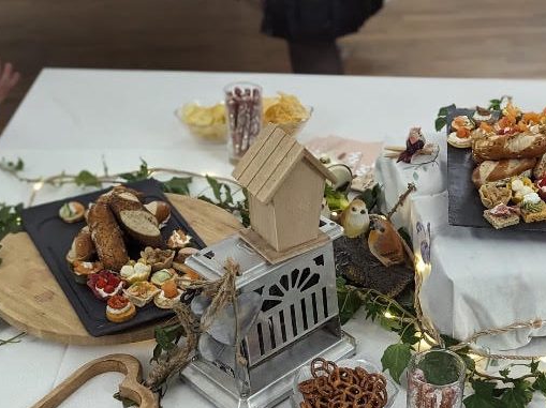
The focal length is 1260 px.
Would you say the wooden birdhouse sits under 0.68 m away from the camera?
no
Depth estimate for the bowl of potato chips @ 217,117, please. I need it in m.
1.97 m
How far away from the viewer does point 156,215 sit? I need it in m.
1.71 m
